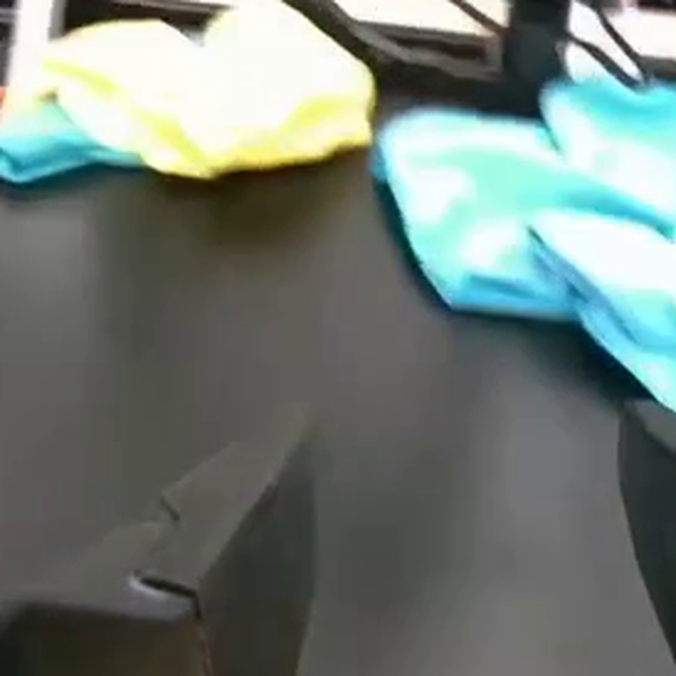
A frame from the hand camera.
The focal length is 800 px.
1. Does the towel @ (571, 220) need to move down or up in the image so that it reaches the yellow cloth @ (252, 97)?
up
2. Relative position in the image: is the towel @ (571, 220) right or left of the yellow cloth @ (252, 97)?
right
